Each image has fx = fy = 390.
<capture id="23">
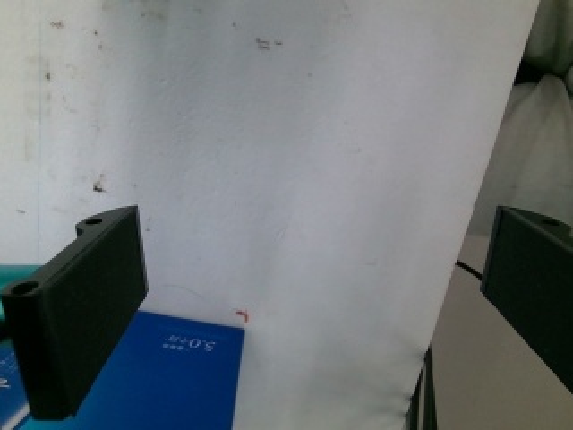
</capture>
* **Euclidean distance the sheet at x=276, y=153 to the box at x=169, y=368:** 15.0 cm
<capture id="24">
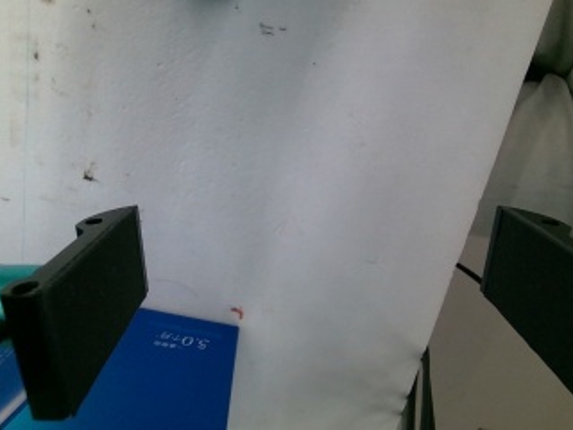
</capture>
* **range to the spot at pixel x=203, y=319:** 27.9 cm
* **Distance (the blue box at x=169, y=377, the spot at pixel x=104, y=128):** 15.4 cm
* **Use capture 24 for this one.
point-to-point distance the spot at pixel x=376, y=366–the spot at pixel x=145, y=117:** 24.3 cm
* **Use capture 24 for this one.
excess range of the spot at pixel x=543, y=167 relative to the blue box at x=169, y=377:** 15.9 cm
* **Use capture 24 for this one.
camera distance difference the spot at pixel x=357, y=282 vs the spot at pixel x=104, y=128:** 3.8 cm
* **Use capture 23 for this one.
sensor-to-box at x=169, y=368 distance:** 23.2 cm
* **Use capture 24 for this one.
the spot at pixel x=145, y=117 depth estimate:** 23.9 cm
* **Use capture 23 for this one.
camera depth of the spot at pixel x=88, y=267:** 7.5 cm
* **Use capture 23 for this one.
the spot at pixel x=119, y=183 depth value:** 26.0 cm
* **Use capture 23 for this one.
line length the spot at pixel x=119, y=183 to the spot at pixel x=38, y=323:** 21.5 cm
